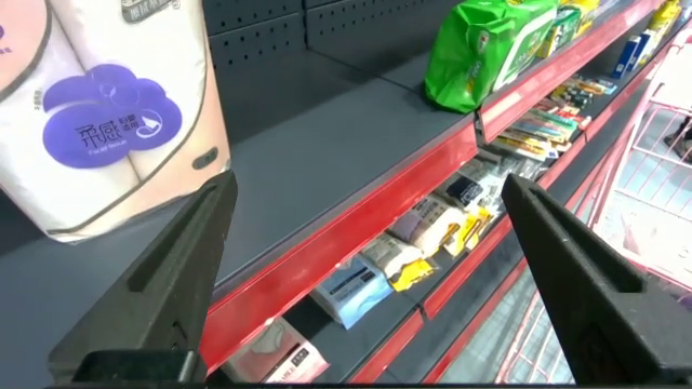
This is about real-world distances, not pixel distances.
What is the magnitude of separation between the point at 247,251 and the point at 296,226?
0.137 ft

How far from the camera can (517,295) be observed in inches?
48.51

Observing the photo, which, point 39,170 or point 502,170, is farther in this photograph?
point 502,170

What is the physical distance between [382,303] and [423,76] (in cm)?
42.4

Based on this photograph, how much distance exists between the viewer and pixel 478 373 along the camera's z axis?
1.057 metres

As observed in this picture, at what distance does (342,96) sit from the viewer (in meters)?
0.440

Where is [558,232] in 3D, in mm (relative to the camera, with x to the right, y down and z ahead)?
(61, 9, 101)

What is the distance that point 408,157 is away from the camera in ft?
1.122

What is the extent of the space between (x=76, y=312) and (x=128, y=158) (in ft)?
0.362

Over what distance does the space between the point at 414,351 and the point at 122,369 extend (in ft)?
3.356

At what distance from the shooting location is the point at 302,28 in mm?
564

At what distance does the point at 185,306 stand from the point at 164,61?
0.204m

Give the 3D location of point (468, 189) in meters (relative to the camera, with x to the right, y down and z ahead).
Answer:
(0.272, -0.026, 0.780)

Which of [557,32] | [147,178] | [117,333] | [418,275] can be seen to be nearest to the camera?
[117,333]

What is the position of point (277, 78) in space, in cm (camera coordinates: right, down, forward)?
(-9.2, -16.8, 48.5)

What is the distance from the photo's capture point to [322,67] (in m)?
0.506

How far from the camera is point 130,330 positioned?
0.072 meters

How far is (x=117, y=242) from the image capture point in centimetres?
27.8

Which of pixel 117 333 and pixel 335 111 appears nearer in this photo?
pixel 117 333

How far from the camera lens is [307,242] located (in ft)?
0.911

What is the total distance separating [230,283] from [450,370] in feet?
3.289

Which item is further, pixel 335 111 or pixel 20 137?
pixel 335 111

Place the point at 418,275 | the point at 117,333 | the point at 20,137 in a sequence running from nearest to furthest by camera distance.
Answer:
the point at 117,333, the point at 20,137, the point at 418,275
